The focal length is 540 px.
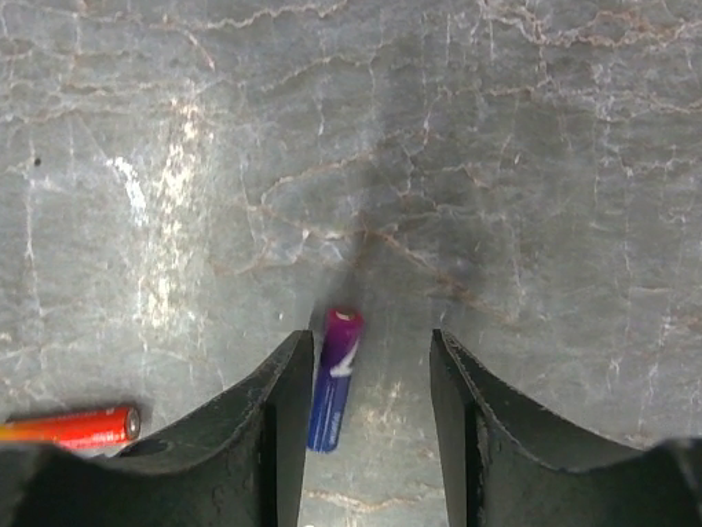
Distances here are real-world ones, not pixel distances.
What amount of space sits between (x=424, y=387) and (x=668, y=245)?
81 millimetres

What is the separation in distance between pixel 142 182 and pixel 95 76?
28 millimetres

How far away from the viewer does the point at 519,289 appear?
15.2 centimetres

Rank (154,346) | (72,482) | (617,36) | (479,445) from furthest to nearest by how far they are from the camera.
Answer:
(154,346) > (617,36) > (479,445) > (72,482)

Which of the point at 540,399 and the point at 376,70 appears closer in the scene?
the point at 376,70

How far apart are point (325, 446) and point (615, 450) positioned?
0.107 m

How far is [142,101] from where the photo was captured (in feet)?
0.466

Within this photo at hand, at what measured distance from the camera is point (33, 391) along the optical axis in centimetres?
16.5

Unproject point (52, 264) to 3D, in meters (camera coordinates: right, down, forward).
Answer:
(-0.084, 0.000, 0.154)

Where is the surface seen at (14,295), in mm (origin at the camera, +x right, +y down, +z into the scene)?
(-96, 9, 157)

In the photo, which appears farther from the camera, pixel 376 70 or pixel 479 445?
pixel 376 70

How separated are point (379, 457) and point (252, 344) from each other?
54 millimetres

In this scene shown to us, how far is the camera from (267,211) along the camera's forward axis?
0.488 feet

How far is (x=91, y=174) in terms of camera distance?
5.81 inches

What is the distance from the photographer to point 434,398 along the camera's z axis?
135 millimetres

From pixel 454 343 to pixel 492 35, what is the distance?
0.078 meters

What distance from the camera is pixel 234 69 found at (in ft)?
0.457

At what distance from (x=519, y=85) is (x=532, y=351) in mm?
75

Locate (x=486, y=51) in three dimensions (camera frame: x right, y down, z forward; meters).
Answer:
(0.035, -0.054, 0.136)

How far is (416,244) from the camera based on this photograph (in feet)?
0.491

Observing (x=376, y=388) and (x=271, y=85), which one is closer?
(x=271, y=85)

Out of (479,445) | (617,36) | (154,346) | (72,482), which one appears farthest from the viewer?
(154,346)

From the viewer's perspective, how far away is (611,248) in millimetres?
148
